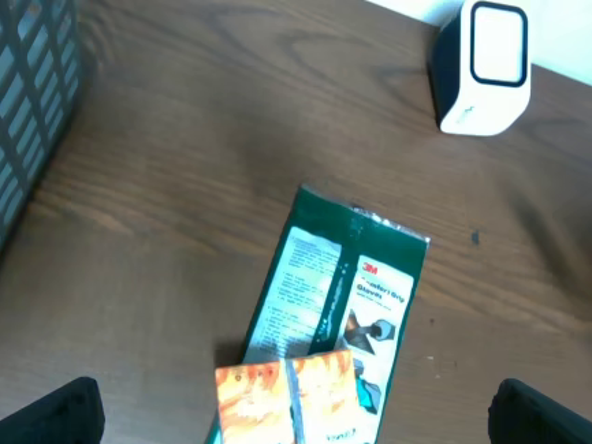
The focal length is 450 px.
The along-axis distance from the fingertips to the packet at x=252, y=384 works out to 7.3 inches.
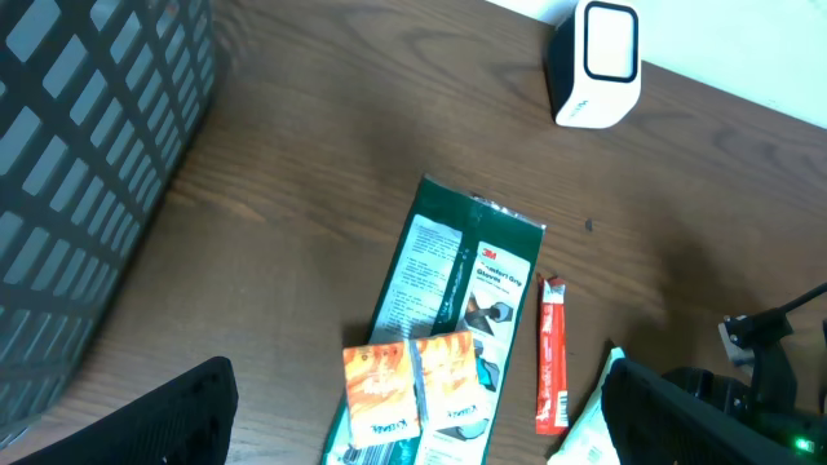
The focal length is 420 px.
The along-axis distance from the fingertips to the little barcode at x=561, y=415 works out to 8.3 inches.
